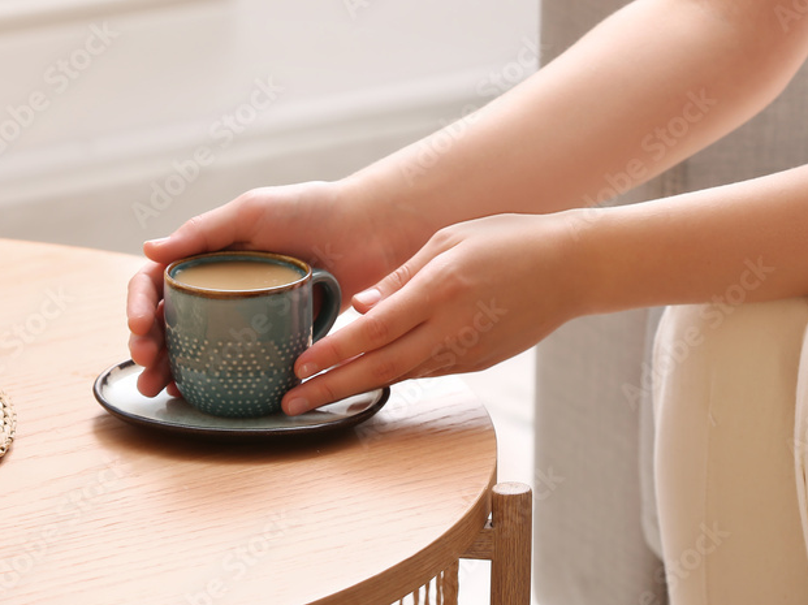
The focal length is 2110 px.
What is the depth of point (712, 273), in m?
1.25
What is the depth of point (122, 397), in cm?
121.5
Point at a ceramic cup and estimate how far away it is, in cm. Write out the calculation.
Position in the image: (243, 333)
Endpoints: (175, 379), (332, 276)
Size in the image = √((332 - 175)² + (379 - 276)²) = 188 px
Physical size ≈ 10.5 cm
Distance = focal length · physical size / size in the image = 2110 · 10.5 / 188 = 117.8 cm
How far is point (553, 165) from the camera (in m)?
1.39
